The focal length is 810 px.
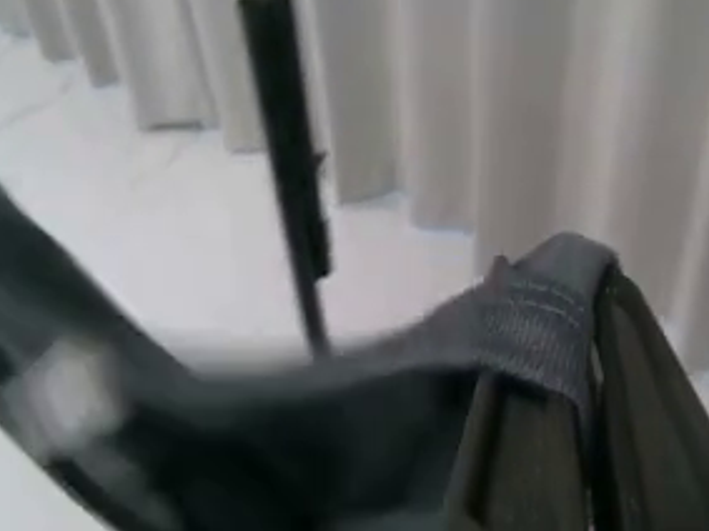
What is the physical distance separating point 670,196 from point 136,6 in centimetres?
122.5

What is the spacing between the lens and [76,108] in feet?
6.837

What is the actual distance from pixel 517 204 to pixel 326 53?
44.6cm

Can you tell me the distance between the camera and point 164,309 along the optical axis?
59.43 inches

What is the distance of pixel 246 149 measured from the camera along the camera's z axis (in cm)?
186.4

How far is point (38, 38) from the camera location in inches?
88.67

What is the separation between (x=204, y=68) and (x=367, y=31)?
47.2 centimetres

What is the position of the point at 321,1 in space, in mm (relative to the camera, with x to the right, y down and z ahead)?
(-50, -459, 1461)

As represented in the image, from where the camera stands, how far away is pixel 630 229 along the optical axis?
49.88 inches

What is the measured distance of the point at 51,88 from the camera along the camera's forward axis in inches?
85.30

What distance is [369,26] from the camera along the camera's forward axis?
1469 millimetres

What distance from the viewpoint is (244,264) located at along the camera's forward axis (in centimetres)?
158.5

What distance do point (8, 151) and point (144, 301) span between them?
651 mm

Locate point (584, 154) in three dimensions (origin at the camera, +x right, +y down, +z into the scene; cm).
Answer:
(37.0, -18.1, 127.2)

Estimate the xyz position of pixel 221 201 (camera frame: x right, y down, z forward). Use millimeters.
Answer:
(-264, -130, 1751)

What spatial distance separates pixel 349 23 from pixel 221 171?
1.654 feet

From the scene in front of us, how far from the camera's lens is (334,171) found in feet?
5.488

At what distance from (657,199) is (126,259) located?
988 millimetres
